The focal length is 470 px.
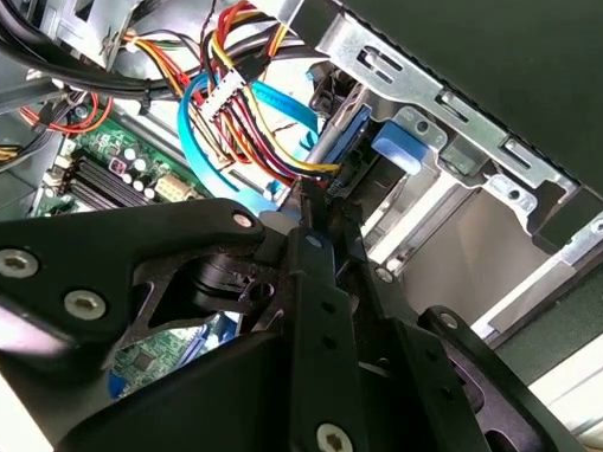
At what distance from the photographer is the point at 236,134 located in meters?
0.153

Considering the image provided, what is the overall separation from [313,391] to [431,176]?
10.7cm

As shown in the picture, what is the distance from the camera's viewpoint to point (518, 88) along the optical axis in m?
0.122

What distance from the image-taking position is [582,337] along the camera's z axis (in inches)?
5.81

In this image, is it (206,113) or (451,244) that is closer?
(206,113)

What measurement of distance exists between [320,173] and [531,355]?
9.2 cm

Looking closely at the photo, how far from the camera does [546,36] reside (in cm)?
11.6

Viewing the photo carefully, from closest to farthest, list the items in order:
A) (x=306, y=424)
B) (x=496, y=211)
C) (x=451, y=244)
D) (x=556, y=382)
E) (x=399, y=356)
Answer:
1. (x=306, y=424)
2. (x=399, y=356)
3. (x=496, y=211)
4. (x=451, y=244)
5. (x=556, y=382)

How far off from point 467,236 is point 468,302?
6.3cm

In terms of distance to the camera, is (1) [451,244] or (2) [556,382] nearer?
(1) [451,244]

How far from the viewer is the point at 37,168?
14.16 inches

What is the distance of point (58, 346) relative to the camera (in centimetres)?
6.4

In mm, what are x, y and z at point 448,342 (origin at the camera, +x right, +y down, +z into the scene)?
(34, 27, 109)

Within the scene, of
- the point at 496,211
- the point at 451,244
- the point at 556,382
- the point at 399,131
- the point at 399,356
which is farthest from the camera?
the point at 556,382

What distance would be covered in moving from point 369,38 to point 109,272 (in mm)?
92

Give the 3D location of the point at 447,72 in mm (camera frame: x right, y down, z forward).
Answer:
(38, -40, 124)

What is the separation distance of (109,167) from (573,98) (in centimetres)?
29.1

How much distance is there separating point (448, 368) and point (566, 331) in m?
0.080

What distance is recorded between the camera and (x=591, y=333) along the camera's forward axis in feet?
0.479

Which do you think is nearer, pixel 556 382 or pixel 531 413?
pixel 531 413

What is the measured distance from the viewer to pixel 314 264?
0.108m

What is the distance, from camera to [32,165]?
1.179 ft

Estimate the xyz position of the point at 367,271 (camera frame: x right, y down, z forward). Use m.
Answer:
(0.017, 0.012, 0.123)
